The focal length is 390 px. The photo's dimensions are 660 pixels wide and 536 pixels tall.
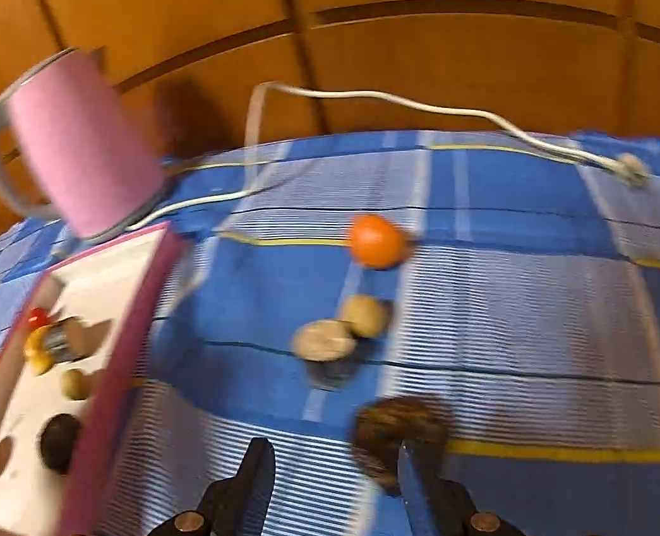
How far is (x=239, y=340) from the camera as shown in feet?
0.820

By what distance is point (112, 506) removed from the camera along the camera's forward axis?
6.68 inches

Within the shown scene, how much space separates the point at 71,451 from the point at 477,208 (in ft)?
1.143

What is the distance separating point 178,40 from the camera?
431 millimetres

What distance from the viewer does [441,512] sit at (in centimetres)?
7.3

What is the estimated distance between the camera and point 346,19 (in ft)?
1.279

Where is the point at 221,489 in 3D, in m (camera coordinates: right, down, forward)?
(-0.027, 0.053, 0.081)

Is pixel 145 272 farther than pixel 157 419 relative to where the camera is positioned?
Yes

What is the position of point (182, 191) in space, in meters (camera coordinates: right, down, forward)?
(-0.179, -0.099, 0.448)

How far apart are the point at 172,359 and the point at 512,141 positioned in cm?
38.6

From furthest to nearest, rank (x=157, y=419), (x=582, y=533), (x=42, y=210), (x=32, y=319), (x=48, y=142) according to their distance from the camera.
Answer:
(x=42, y=210), (x=48, y=142), (x=32, y=319), (x=157, y=419), (x=582, y=533)

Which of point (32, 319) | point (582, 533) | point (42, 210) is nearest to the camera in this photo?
point (582, 533)

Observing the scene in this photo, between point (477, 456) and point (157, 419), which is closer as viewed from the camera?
point (477, 456)

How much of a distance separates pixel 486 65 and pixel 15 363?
0.591 metres

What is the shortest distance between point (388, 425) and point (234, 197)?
30.8cm

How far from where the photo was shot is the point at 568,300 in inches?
8.67

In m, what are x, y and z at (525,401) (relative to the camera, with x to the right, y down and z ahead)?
(0.104, 0.067, 0.177)

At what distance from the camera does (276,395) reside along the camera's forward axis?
21.4 cm

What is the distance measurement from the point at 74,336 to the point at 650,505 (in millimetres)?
399

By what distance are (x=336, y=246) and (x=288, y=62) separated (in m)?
0.285

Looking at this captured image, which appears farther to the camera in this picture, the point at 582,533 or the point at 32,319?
the point at 32,319

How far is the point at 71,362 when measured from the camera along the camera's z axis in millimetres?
272

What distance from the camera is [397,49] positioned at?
399 millimetres
